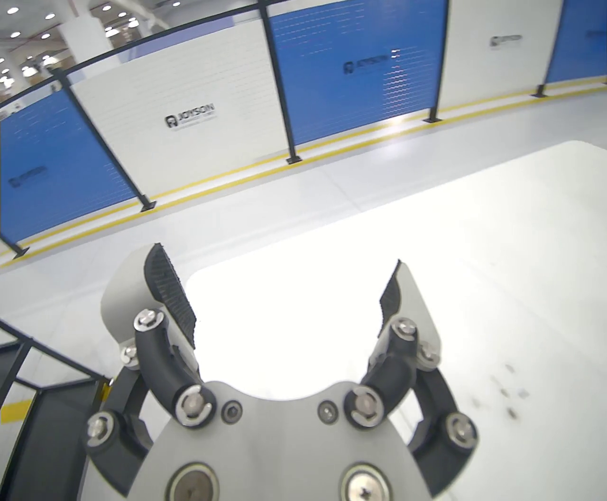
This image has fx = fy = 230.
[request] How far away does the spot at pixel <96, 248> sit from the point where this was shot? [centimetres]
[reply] It's about 173.8 centimetres away.
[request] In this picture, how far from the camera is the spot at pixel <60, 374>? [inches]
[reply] I'd estimate 38.7 inches.
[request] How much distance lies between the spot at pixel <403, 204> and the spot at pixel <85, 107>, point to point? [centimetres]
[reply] Approximately 213.5 centimetres.
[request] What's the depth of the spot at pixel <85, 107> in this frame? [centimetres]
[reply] I'd estimate 145.8 centimetres.
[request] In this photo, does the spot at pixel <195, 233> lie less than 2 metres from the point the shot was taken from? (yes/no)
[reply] Yes.
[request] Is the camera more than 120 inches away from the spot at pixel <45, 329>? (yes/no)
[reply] No.
